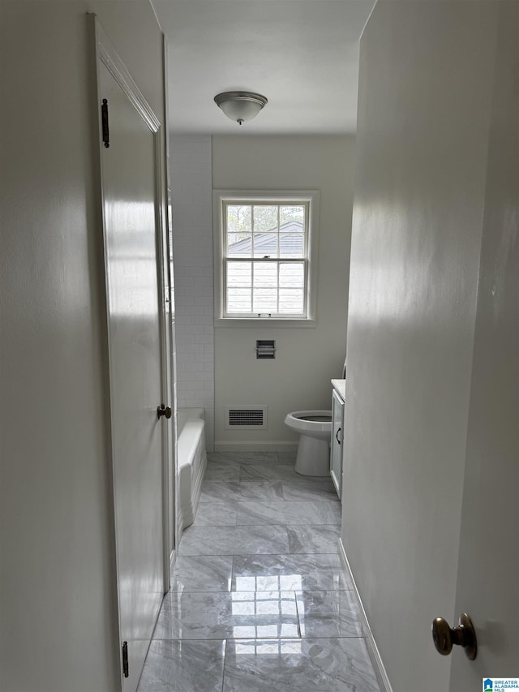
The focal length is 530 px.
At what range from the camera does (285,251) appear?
4.67m

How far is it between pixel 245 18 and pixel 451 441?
2.13 m

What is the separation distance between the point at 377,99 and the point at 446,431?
1513mm

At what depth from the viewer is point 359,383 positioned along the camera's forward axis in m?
2.54

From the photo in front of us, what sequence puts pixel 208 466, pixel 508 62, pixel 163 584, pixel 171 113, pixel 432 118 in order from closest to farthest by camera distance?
pixel 508 62, pixel 432 118, pixel 163 584, pixel 171 113, pixel 208 466

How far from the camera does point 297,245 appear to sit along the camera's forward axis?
4664 mm

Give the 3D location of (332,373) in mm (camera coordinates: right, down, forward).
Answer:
(659, 250, 4770)

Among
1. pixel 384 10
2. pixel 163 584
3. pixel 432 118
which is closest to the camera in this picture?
pixel 432 118

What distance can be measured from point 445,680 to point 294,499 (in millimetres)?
2520

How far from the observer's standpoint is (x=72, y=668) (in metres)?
1.29

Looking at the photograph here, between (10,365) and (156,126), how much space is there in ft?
5.83

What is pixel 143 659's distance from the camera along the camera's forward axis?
212cm

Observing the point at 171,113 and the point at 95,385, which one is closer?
the point at 95,385

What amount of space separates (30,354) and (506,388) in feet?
2.82

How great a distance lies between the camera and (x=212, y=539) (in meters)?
3.25

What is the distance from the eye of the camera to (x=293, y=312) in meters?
4.74

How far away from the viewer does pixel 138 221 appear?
2.05m

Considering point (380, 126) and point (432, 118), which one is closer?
point (432, 118)

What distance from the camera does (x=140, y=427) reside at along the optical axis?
206 centimetres

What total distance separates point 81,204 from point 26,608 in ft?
3.11

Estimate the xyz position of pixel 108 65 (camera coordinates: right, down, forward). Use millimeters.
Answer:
(-454, -842, 1576)

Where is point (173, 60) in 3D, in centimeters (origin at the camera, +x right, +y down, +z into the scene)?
(-47, -156, 288)

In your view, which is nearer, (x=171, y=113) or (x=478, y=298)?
(x=478, y=298)
